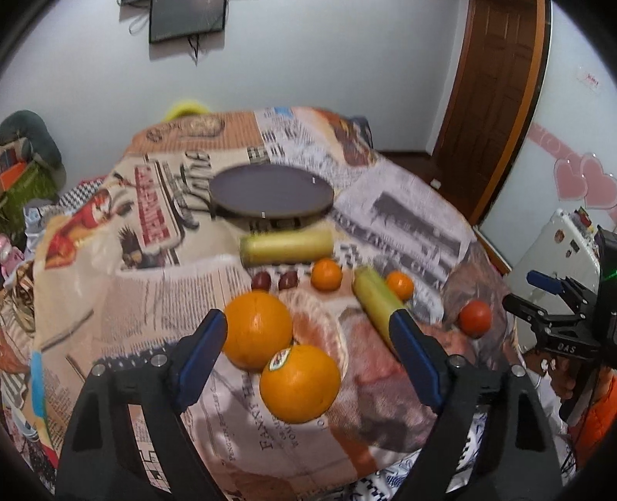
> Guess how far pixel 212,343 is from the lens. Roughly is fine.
around 95 millimeters
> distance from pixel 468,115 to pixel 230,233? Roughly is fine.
around 2137 millimeters
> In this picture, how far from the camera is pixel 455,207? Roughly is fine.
around 1541 millimeters
